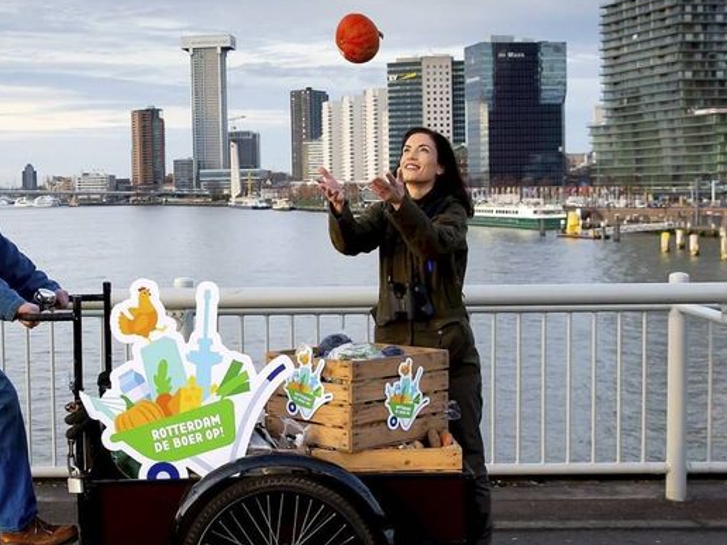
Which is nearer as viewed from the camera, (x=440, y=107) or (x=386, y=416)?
(x=386, y=416)

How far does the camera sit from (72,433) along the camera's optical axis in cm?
416

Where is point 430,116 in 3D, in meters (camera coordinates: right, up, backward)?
(0.80, 1.89, -15.56)

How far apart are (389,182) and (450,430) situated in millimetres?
1037

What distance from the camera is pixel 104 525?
4160 millimetres

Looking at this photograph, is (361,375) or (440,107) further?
(440,107)

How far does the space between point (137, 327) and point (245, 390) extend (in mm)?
421

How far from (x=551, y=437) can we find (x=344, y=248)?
1232cm

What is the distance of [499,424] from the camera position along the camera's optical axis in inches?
704

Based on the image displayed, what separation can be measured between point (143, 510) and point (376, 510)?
2.54 ft

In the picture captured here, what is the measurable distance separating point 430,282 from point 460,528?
0.98 meters

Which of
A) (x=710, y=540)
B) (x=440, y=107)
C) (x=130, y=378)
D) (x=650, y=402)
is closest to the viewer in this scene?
(x=130, y=378)

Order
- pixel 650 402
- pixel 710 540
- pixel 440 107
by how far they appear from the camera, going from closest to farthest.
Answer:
pixel 710 540 < pixel 440 107 < pixel 650 402

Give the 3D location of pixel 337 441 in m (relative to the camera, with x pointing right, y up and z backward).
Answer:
(-0.09, -0.57, -4.28)

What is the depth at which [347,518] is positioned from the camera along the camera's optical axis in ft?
13.4

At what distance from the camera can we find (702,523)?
5.96m

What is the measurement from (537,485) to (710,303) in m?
1.27

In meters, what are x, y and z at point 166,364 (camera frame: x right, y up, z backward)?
(-0.66, -0.31, -4.21)

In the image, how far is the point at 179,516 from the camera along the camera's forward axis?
4060 mm

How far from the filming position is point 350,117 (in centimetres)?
5106

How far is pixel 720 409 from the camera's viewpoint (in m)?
22.3

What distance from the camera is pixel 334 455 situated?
428cm

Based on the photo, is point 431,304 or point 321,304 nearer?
point 431,304
